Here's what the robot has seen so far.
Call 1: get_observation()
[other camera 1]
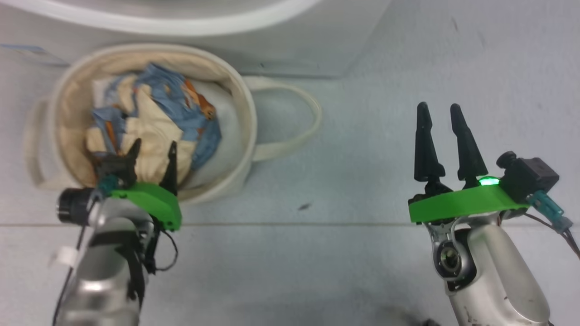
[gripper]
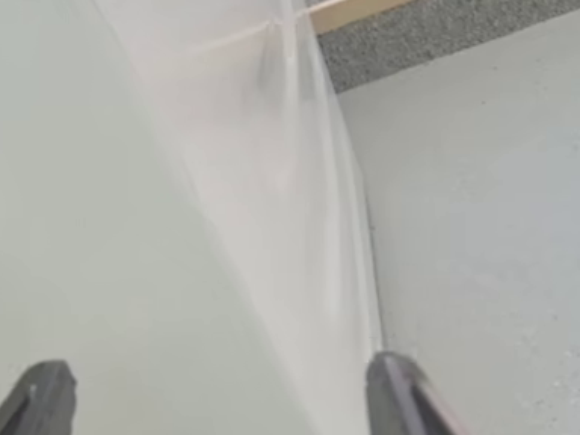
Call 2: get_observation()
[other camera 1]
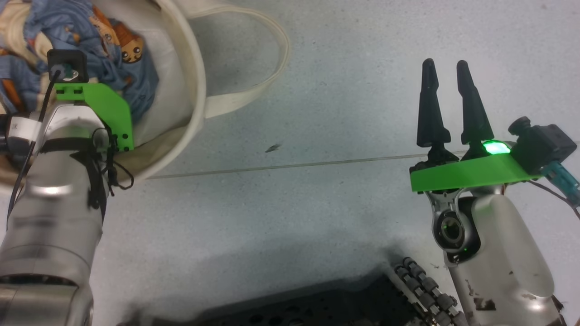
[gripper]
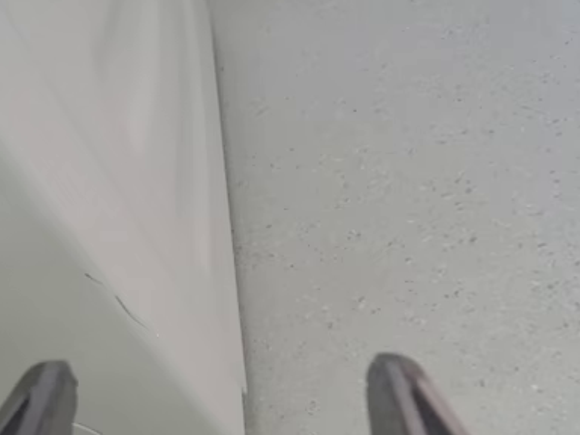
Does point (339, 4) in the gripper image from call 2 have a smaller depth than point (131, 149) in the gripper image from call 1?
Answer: No
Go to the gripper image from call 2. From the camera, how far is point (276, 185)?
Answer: Around 566 millimetres
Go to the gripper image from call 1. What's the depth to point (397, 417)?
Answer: Around 96 millimetres
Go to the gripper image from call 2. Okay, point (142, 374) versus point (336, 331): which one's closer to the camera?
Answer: Point (142, 374)
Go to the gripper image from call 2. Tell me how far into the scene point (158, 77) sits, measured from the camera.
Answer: Around 447 millimetres
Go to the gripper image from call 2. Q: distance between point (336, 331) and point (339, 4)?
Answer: Around 338 millimetres
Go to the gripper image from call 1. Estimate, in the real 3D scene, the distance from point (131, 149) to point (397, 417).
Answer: Around 158 millimetres
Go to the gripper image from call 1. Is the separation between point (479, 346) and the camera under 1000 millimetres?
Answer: Yes
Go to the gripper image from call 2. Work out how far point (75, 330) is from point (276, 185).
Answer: Around 299 millimetres
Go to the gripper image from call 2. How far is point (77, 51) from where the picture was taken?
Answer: Around 310 millimetres
